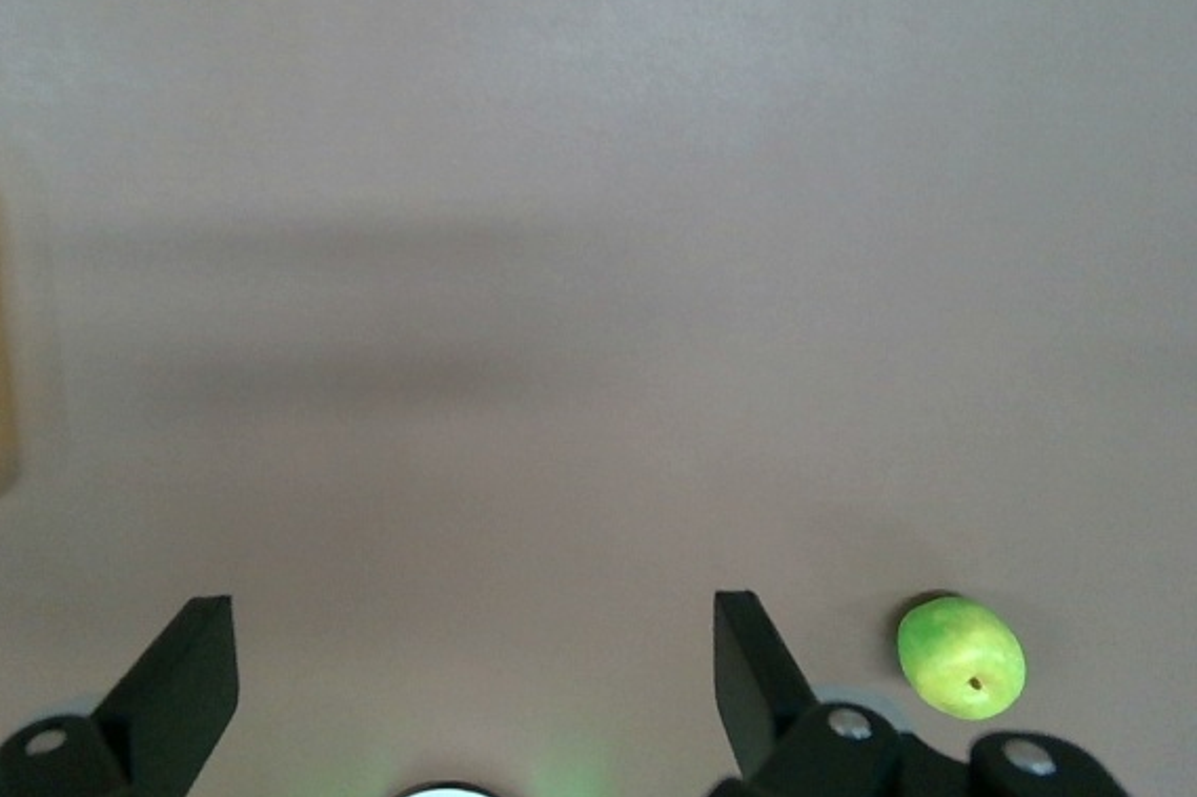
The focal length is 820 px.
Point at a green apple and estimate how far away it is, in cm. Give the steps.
Pixel: (960, 655)
Endpoints: (912, 682), (1010, 633)
Span in the image = sqrt((1010 - 912)^2 + (682 - 633)^2) = 110 px
Real span: about 7.7 cm
Distance = focal length * real span / span in the image = 820 * 7.7 / 110 = 57.4 cm
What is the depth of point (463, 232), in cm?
57.5
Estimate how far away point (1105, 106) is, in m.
0.538
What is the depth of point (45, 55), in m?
0.556
